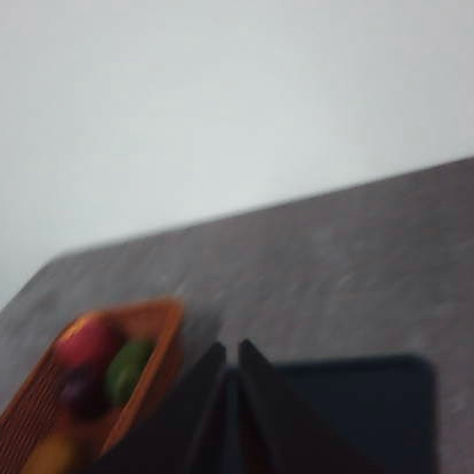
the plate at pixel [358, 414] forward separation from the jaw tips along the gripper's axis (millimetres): 262
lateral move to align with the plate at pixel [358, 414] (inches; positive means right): 4.4
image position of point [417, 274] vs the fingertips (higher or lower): higher
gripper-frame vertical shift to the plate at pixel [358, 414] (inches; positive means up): -9.4
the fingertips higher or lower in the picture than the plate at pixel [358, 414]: higher
